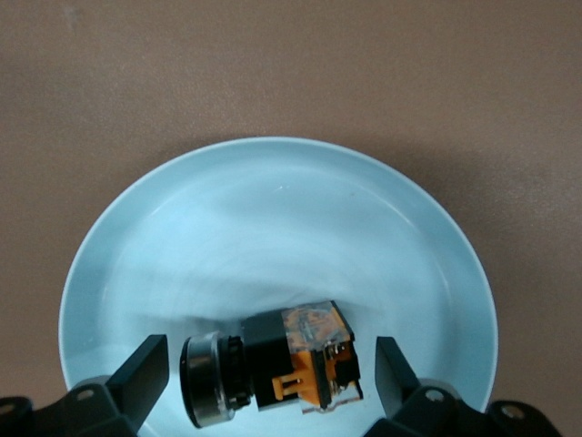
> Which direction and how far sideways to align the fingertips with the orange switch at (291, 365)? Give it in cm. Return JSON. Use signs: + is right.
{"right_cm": 1}
